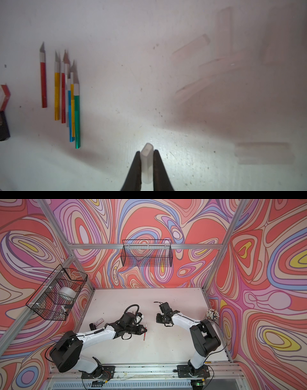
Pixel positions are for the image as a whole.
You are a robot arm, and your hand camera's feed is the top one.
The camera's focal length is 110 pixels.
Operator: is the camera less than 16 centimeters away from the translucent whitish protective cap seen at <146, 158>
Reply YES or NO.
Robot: YES
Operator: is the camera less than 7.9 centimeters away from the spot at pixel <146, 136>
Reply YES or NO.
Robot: NO
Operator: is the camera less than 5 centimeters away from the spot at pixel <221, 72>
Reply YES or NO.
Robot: NO
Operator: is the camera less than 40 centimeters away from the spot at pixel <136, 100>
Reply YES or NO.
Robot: YES
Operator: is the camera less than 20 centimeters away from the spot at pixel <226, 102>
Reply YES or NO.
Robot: YES
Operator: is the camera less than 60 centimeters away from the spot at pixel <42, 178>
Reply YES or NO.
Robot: YES
